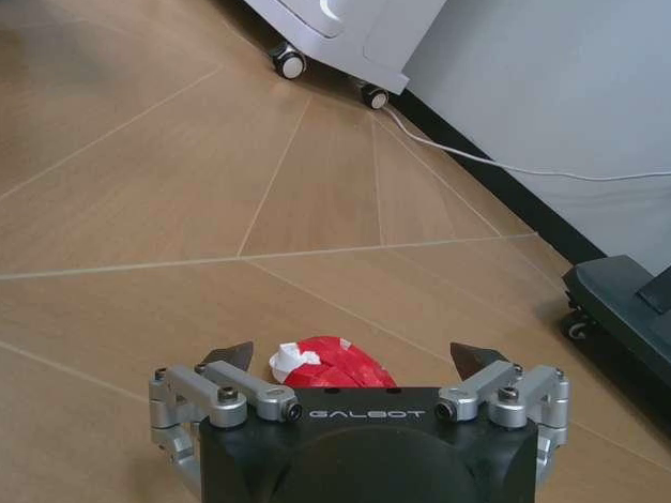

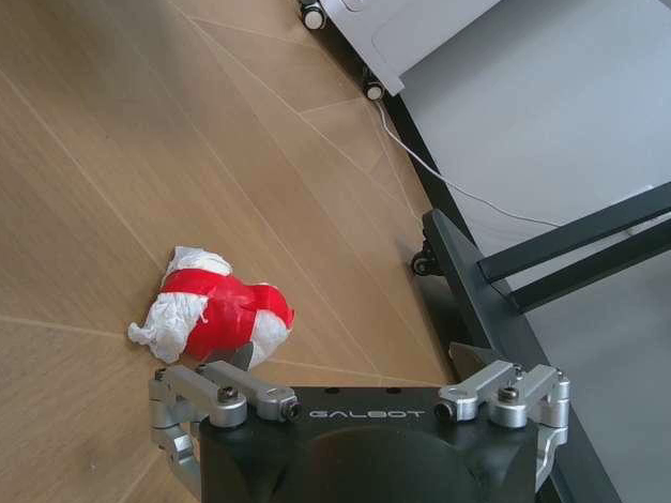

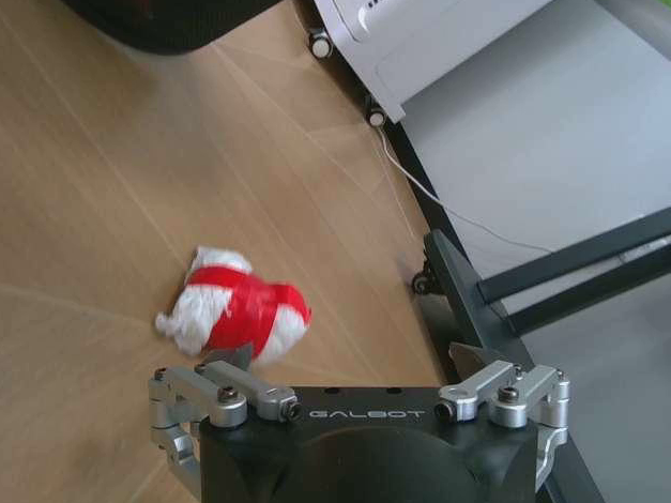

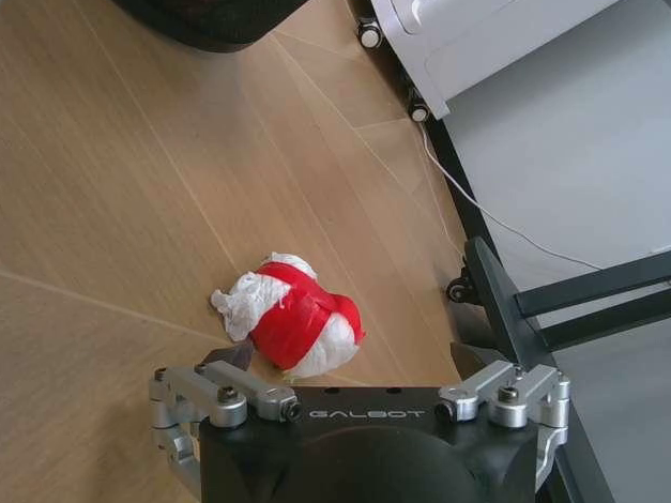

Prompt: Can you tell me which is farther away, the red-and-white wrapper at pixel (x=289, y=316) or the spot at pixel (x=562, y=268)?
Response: The spot at pixel (x=562, y=268)

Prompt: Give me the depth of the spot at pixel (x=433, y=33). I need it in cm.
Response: 96.7cm

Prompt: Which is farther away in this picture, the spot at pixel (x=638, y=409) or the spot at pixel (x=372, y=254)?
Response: The spot at pixel (x=638, y=409)

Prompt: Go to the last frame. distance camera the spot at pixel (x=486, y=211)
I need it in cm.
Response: 112.0cm

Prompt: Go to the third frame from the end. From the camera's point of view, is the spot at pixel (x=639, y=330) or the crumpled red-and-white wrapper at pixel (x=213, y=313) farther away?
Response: The spot at pixel (x=639, y=330)

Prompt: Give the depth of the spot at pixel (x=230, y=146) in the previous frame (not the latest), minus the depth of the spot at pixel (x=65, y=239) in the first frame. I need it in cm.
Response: 17.5cm

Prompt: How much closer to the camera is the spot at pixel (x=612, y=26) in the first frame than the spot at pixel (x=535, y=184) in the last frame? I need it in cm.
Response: 26.5cm

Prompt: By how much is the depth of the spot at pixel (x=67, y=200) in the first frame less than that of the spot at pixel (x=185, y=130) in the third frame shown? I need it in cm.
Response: 9.4cm

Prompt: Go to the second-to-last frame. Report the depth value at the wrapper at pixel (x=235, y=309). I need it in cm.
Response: 24.3cm

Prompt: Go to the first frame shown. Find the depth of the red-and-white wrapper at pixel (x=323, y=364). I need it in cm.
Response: 23.8cm

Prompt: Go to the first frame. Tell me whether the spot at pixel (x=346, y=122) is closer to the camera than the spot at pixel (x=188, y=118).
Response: No

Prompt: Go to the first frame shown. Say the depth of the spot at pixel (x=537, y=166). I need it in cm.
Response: 95.1cm

